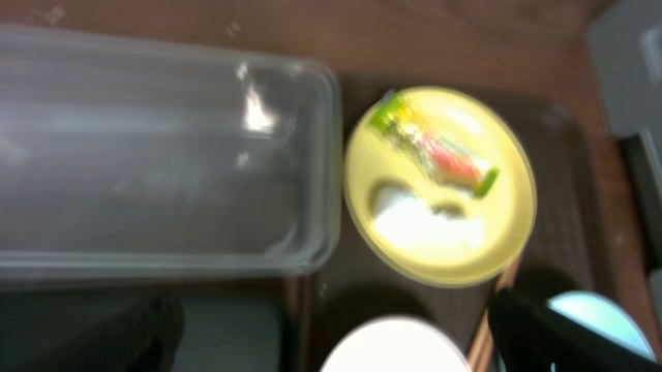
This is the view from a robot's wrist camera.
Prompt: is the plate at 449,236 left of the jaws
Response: no

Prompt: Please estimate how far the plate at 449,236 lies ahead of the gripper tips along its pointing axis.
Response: approx. 18.9 cm

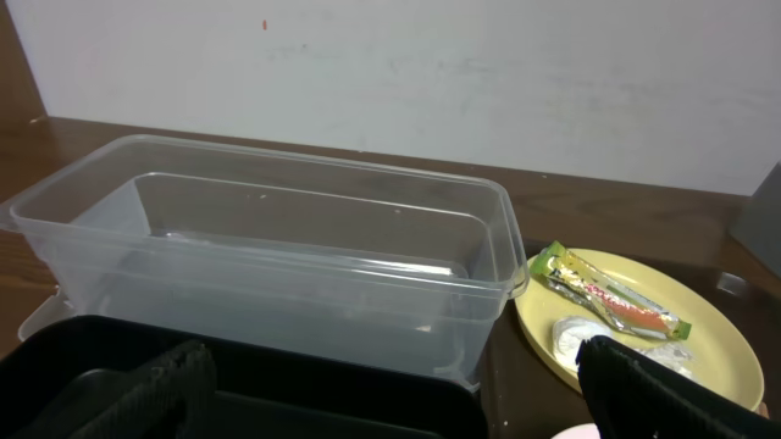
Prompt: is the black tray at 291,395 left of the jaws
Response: yes

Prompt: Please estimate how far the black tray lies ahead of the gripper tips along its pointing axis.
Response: approx. 10.4 cm

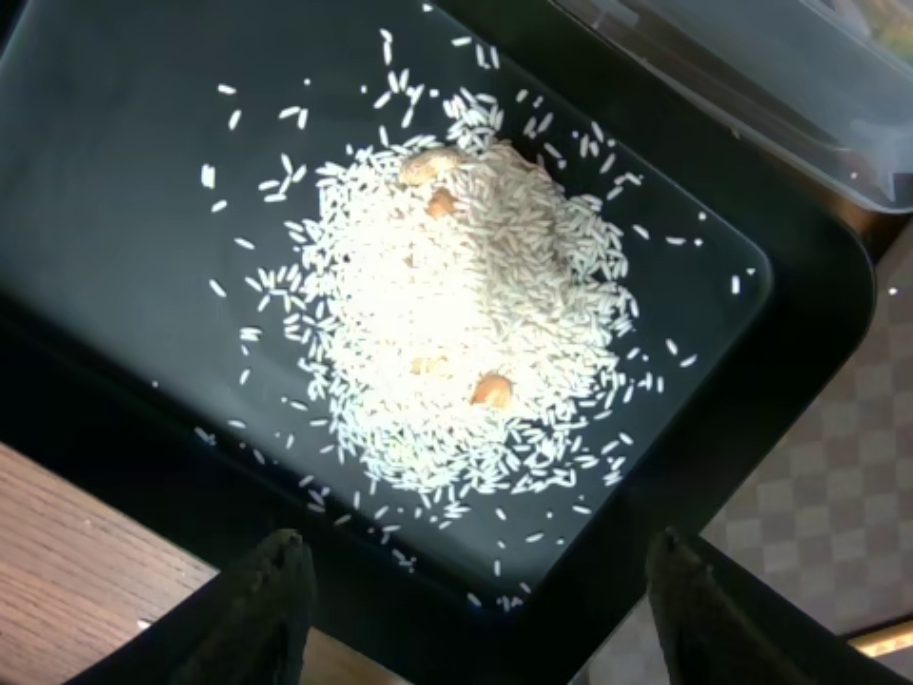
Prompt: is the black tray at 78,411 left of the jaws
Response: yes

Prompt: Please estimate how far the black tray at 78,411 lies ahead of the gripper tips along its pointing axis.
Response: approx. 10.2 cm

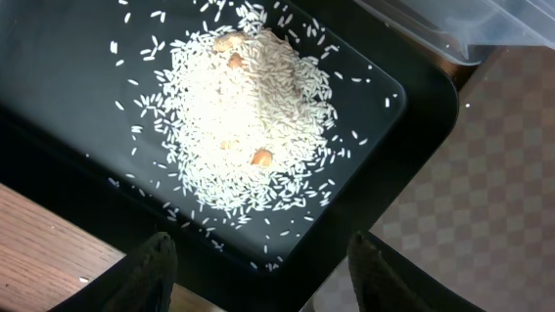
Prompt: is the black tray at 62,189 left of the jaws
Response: yes

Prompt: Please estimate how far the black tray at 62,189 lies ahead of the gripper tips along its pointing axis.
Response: approx. 9.1 cm

